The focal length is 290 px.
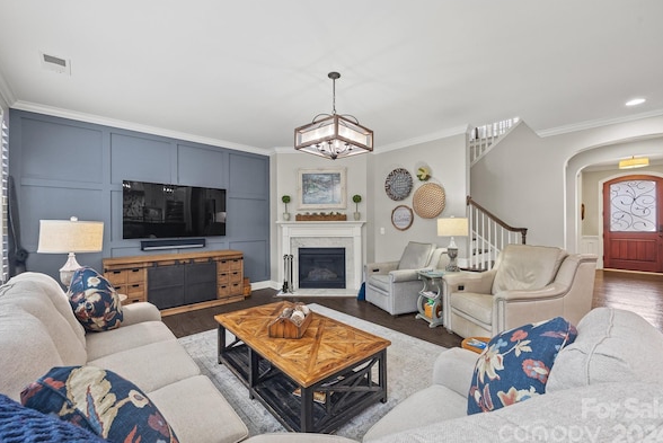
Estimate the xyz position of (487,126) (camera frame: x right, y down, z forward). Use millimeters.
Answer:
(2475, -1493, 4520)

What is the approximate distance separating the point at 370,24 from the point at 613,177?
765 cm

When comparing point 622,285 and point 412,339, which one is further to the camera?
point 622,285

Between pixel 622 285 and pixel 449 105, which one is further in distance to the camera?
pixel 622 285

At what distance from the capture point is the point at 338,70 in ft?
8.27

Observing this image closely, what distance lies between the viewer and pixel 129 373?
145 centimetres

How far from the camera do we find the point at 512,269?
2.94m

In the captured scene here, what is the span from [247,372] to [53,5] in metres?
2.63

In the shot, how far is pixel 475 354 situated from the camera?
1398mm

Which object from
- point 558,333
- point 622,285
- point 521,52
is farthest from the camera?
point 622,285

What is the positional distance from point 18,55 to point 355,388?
11.6 ft

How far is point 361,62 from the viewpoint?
2.40 metres

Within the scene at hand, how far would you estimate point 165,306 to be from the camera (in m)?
3.79

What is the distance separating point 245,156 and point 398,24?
3.63 meters

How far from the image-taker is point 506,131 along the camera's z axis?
14.1 ft

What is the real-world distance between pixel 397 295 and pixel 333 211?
2.03 metres

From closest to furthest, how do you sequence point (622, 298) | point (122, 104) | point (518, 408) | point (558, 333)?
point (518, 408) → point (558, 333) → point (122, 104) → point (622, 298)

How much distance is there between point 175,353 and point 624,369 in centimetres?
193

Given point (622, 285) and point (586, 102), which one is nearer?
point (586, 102)

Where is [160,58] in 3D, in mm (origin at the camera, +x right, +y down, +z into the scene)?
(-1367, -1310, 2357)

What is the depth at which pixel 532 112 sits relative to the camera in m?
3.51

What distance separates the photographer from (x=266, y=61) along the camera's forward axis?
7.87 feet

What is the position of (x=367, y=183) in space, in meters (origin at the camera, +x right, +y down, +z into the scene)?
(0.63, -0.67, 5.07)
